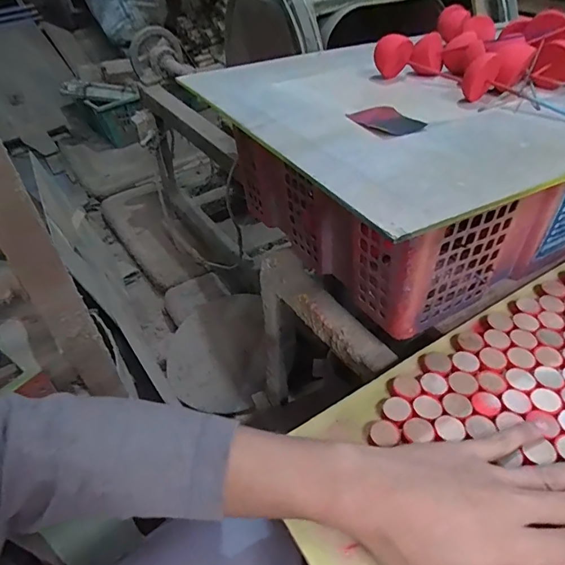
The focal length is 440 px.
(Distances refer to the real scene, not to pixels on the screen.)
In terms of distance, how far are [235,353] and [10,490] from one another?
2.636 feet

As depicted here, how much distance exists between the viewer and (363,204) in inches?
10.08

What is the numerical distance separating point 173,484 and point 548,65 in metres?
0.461

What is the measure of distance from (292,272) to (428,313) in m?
0.184

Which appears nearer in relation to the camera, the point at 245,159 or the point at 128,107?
the point at 245,159

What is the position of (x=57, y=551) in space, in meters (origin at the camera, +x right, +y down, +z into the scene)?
(-0.286, 0.342, 0.558)

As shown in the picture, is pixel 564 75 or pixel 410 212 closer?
pixel 410 212

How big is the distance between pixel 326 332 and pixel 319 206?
131 millimetres

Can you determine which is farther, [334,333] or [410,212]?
[334,333]

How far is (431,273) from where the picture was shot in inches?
13.94

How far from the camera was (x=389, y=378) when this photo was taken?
0.369m

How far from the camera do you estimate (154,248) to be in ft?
4.937

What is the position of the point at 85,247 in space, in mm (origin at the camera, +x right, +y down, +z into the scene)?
(-454, -80, 1010)

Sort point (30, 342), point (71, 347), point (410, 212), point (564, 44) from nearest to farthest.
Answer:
point (410, 212)
point (564, 44)
point (71, 347)
point (30, 342)

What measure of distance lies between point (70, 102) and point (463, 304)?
6.950ft

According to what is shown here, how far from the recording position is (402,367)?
14.90 inches

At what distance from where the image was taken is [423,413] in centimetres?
33.7

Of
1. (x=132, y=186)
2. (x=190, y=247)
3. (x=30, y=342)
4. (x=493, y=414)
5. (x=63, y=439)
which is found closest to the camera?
(x=63, y=439)

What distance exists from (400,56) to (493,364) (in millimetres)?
311

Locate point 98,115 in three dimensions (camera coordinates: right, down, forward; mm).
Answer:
(-835, -761, 1996)

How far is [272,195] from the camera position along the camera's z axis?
0.547 metres

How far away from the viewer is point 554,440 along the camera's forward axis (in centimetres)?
31.3

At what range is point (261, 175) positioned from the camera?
52.7cm
